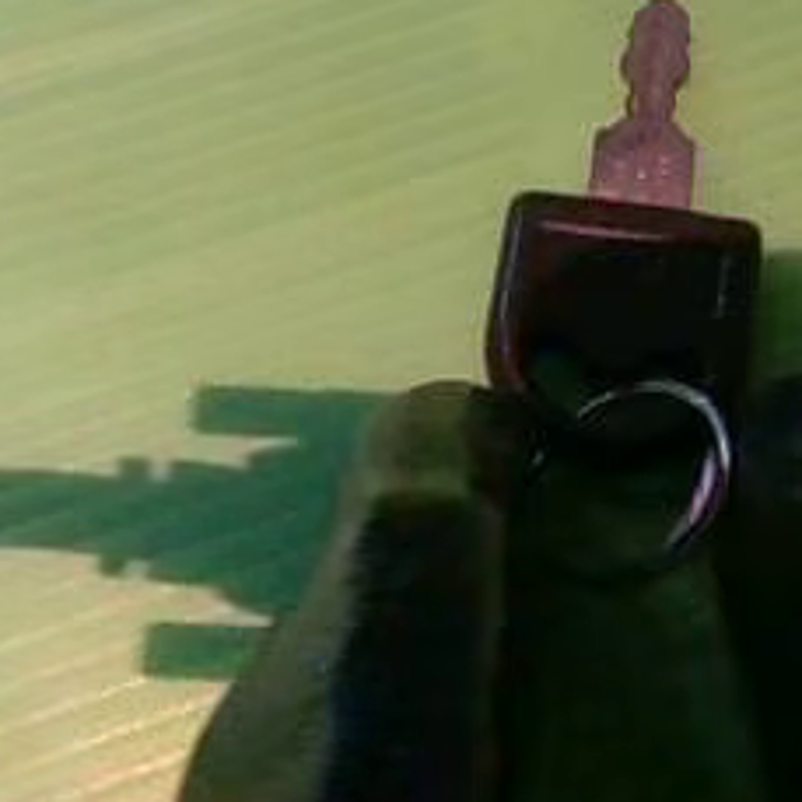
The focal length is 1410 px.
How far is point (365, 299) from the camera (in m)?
0.11
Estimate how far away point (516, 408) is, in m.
0.11
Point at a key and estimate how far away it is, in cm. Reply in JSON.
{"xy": [628, 285], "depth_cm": 11.8}
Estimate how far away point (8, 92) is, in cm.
12.0
